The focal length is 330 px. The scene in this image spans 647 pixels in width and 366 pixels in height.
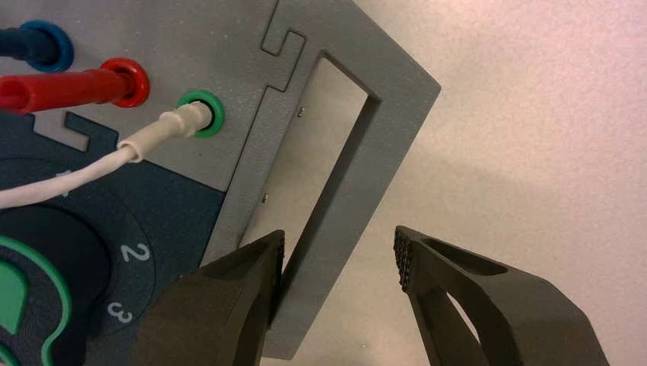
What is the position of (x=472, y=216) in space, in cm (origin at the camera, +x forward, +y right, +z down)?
(19.9, 9.3, 2.0)

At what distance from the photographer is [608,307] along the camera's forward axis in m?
0.218

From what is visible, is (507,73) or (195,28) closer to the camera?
(195,28)

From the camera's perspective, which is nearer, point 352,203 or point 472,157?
point 352,203

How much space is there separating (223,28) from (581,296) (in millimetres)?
266

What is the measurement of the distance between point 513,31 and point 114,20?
0.177 meters

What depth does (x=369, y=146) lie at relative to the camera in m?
0.103

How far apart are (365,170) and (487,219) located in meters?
0.132

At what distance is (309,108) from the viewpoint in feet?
0.588

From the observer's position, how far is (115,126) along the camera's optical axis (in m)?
0.108

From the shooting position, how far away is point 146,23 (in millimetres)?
99

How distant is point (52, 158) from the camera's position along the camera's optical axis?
11.2 cm

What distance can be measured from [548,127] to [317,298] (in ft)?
0.528

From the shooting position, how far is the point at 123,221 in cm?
11.5

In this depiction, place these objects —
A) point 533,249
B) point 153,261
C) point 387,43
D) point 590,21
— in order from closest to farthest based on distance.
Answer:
point 387,43 → point 153,261 → point 590,21 → point 533,249

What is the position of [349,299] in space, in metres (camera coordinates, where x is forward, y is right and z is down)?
(0.220, 0.019, 0.078)

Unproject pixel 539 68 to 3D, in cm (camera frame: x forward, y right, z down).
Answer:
(17.0, 11.6, -6.2)

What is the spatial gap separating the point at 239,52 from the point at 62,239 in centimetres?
8.4

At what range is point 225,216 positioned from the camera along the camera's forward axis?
0.372ft

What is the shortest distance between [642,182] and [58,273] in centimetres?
28.7

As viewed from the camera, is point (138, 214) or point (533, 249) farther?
point (533, 249)

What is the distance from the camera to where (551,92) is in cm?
17.4

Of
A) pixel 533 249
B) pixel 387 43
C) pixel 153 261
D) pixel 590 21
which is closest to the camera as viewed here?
pixel 387 43
